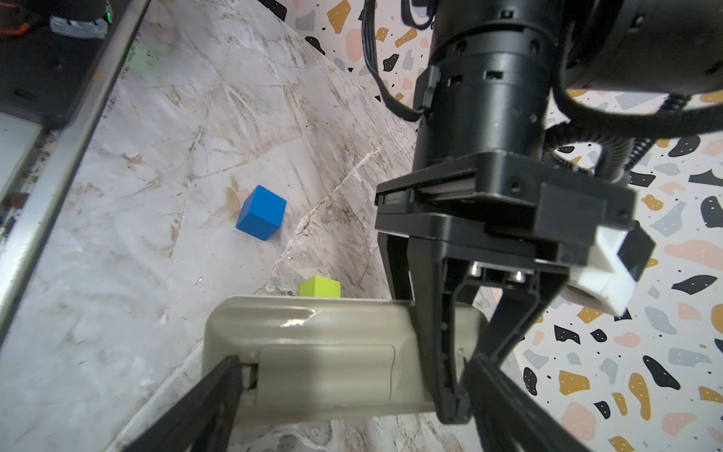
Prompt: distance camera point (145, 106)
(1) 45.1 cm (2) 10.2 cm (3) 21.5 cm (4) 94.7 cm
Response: (3) 21.5 cm

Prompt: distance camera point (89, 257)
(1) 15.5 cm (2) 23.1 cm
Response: (1) 15.5 cm

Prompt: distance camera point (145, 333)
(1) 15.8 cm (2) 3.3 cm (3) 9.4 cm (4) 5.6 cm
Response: (1) 15.8 cm

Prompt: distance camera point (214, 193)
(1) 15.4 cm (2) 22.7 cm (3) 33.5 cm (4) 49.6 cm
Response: (2) 22.7 cm

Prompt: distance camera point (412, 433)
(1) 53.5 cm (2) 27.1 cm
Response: (2) 27.1 cm

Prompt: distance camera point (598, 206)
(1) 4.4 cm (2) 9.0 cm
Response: (2) 9.0 cm

